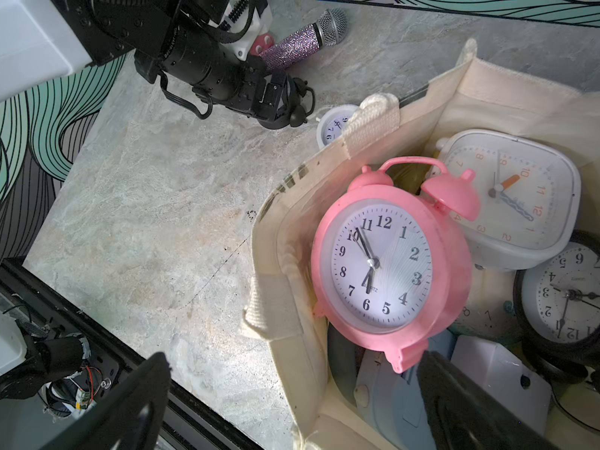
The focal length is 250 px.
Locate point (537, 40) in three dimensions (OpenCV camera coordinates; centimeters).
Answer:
(36.9, -26.8, 40.5)

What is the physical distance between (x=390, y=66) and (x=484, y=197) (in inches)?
13.40

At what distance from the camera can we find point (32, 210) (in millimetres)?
570

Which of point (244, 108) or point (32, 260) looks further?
point (32, 260)

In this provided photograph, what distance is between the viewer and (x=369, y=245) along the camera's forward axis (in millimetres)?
185

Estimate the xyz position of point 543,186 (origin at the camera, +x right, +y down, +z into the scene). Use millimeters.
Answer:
(176, -26, 190)

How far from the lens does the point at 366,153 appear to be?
193mm

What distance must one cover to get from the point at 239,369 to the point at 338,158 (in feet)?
1.143

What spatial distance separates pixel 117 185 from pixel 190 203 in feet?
0.639

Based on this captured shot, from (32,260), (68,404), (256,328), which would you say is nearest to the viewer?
(256,328)

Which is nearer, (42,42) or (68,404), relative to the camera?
(42,42)

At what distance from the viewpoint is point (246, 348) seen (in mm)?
394

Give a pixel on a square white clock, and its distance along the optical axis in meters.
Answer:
[515, 194], 0.193 meters

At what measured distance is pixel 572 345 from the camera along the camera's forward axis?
0.605 ft

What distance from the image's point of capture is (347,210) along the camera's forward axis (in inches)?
7.60

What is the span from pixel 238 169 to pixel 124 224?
0.264 m

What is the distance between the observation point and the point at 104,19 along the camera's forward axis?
0.190 m

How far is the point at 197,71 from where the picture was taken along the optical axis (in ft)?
0.916
